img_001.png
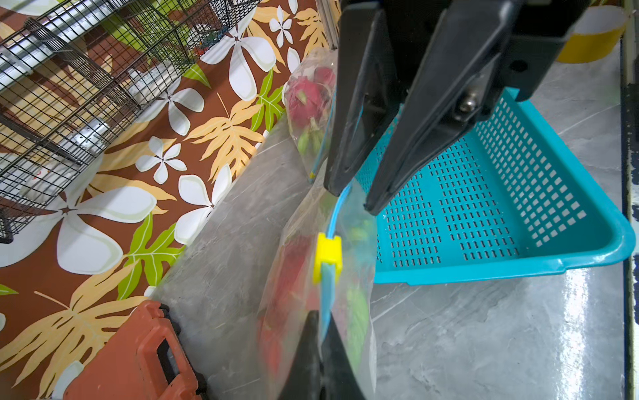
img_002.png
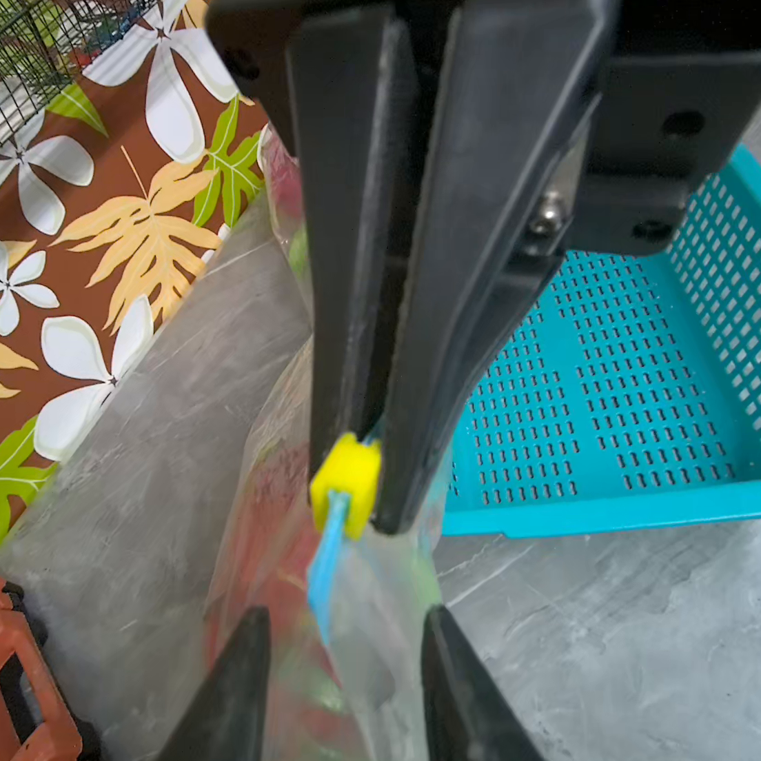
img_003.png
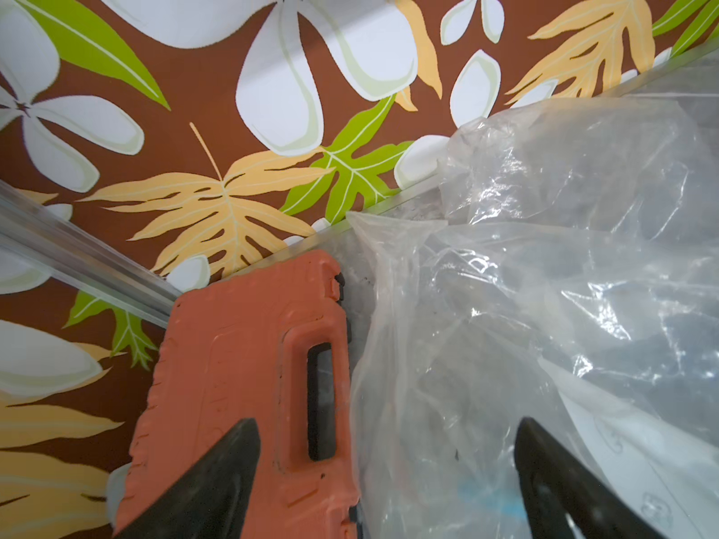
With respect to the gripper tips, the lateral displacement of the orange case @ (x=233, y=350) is 5.4 inches to the left.
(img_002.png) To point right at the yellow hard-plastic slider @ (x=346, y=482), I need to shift 0.0 inches to the right and 1.5 inches up.
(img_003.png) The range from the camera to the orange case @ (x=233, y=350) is 10.9 inches.
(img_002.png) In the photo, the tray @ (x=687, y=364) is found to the right of the gripper.
